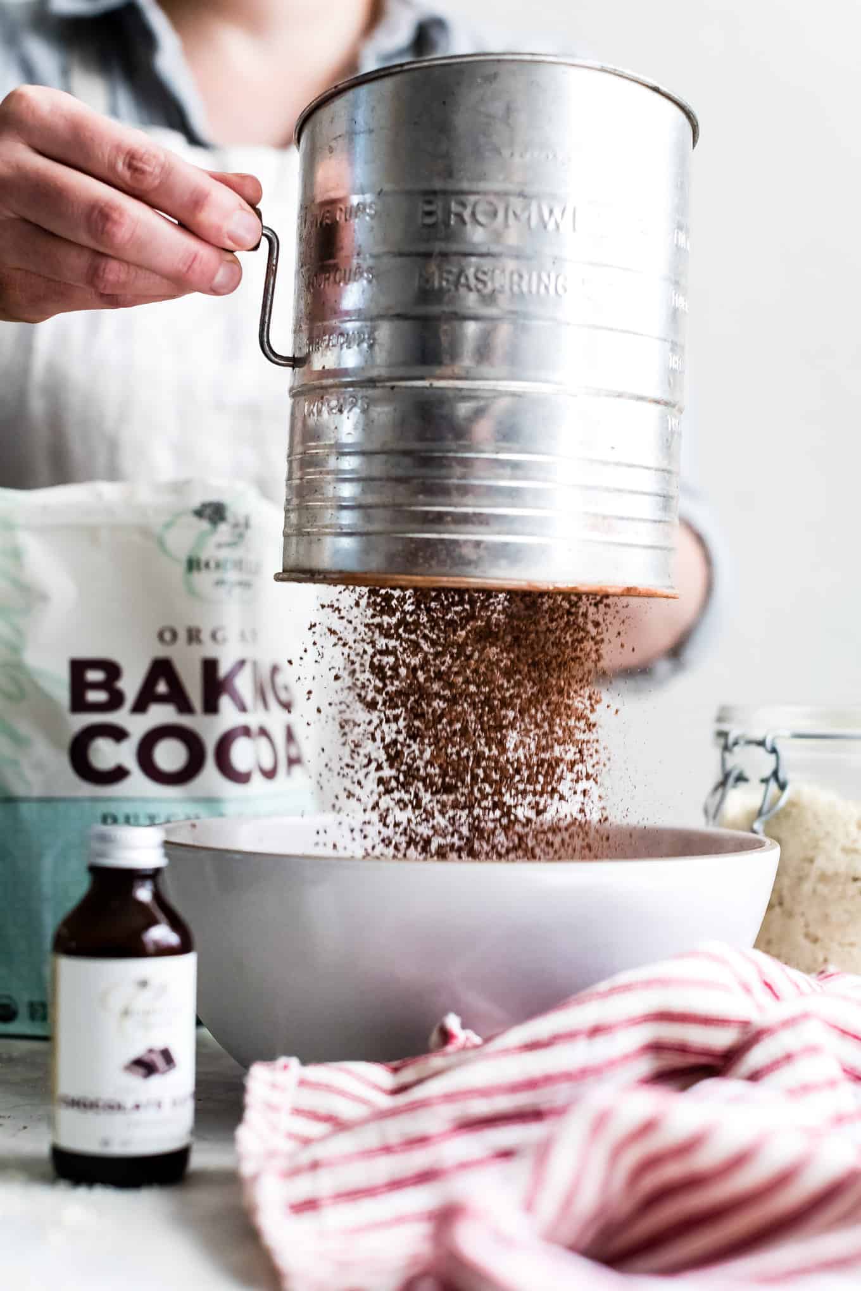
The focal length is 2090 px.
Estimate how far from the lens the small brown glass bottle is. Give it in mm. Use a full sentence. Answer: From the viewpoint of this photo, the small brown glass bottle is 645 mm away.
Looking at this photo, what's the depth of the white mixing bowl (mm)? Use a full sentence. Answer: Seen from the camera, the white mixing bowl lies at a depth of 712 mm.
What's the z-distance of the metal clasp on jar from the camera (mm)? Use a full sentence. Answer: The estimated depth of the metal clasp on jar from the camera is 950 mm.
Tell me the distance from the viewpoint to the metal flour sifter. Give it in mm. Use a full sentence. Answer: Seen from the camera, the metal flour sifter lies at a depth of 729 mm.
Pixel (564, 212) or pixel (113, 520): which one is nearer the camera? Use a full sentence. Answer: Comparing pixel (564, 212) with pixel (113, 520), the nearer to the camera is pixel (564, 212).
